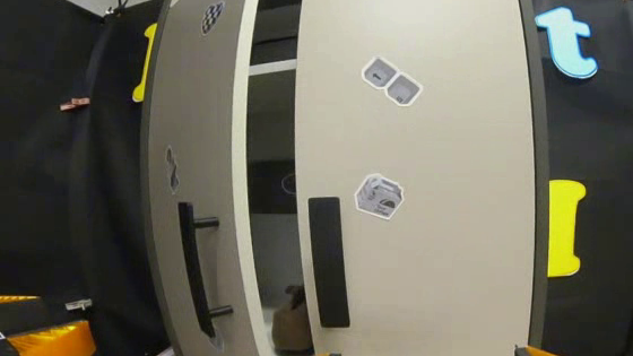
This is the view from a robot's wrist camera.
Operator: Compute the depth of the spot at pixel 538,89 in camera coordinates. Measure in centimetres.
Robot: ~33.7cm
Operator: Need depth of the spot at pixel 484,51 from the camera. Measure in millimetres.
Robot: ~347mm
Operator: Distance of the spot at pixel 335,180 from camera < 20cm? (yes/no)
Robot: No
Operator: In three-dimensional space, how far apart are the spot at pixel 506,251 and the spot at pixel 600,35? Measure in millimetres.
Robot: ~1100mm
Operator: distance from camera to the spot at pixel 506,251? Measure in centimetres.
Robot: ~33.6cm
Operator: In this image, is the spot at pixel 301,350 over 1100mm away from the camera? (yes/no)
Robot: No
